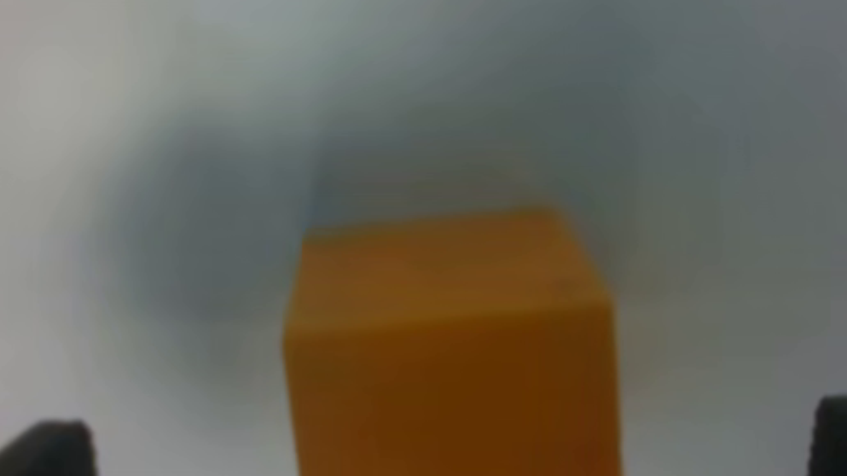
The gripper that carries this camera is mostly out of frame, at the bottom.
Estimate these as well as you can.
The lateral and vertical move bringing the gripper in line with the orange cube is 0.3 cm to the right and 0.6 cm up.
